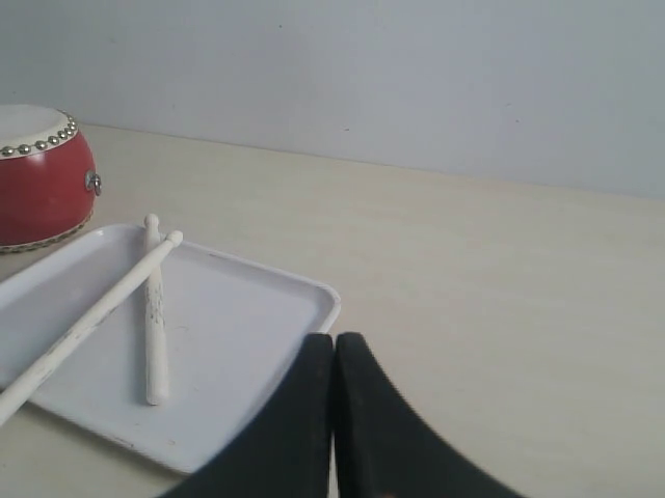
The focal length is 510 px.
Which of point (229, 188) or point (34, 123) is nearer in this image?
point (34, 123)

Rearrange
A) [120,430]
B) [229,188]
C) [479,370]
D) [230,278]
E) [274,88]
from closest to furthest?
[120,430] < [479,370] < [230,278] < [229,188] < [274,88]

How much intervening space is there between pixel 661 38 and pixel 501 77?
16.0 cm

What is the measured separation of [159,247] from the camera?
429mm

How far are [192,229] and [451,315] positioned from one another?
0.882ft

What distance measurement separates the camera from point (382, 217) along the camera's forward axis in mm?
565

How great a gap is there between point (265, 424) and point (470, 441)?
0.283 metres

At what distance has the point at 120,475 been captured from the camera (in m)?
0.293

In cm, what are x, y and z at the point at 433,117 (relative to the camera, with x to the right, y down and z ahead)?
(12.9, -13.9, 64.2)

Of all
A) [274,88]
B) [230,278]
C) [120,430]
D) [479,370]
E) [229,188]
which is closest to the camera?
[120,430]

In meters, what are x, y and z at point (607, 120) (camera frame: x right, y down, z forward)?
(0.318, -0.125, 0.595)

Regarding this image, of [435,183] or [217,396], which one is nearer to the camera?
[217,396]

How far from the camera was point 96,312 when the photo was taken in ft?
1.243

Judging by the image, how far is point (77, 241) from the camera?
18.66 inches

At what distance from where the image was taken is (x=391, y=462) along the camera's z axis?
0.224 ft

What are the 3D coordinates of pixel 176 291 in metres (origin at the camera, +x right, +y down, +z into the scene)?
(-0.130, 0.052, 0.432)

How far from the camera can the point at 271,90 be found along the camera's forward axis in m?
0.675

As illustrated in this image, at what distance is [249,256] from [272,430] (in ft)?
1.358

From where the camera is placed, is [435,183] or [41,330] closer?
[41,330]

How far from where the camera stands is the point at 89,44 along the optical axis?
70.9 cm

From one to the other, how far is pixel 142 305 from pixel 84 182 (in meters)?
0.155

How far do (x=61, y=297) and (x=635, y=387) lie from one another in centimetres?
44.2

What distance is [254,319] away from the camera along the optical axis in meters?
0.408
